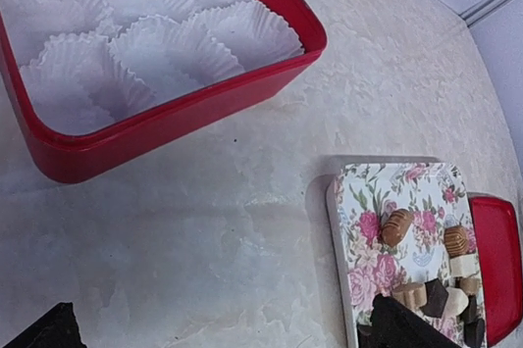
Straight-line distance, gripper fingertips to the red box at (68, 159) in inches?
3.5 inches

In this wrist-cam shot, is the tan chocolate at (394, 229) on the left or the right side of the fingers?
Right

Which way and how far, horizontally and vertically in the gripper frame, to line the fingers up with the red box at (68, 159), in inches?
Left: 2.5 inches and up: 1.0 inches

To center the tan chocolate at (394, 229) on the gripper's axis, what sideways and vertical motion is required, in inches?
Right: 5.1 inches and down: 2.7 inches

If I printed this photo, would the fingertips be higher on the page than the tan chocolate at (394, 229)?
No

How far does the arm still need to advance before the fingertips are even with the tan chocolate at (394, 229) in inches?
4.8 inches

